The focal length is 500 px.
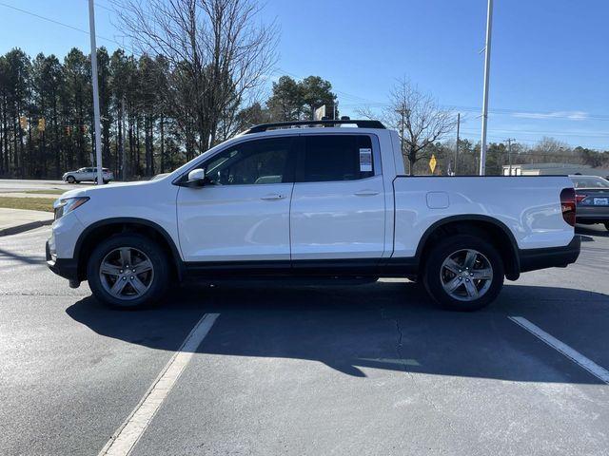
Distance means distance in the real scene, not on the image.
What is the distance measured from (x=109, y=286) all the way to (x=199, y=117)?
9.08 m

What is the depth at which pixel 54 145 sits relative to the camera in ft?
242

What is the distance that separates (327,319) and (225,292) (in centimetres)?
180

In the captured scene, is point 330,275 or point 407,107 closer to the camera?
point 330,275

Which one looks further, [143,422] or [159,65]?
[159,65]

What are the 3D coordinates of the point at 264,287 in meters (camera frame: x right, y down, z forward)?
(-0.56, 0.83, 6.93)

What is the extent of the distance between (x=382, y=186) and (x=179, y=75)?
384 inches

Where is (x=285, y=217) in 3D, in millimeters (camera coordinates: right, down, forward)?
(-203, -120, 5445)

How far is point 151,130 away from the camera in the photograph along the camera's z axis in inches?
2862

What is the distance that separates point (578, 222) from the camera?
14094 millimetres

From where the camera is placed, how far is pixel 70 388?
146 inches

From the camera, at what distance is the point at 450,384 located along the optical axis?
3.81 metres

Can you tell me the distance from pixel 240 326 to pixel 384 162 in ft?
7.85

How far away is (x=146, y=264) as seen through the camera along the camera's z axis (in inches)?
222

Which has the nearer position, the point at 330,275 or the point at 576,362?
the point at 576,362

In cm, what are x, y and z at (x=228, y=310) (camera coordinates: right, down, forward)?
(-88, 96, 579)

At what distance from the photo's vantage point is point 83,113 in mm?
70438

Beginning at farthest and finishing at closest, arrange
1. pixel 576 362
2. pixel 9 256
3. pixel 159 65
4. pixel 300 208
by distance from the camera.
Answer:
pixel 159 65, pixel 9 256, pixel 300 208, pixel 576 362

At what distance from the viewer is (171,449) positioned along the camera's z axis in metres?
2.89

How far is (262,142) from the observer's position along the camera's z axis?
5.69 metres

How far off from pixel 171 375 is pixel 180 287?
10.1 feet

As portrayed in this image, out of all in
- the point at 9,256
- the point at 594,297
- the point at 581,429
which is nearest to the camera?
the point at 581,429

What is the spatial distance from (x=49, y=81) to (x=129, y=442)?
248 ft
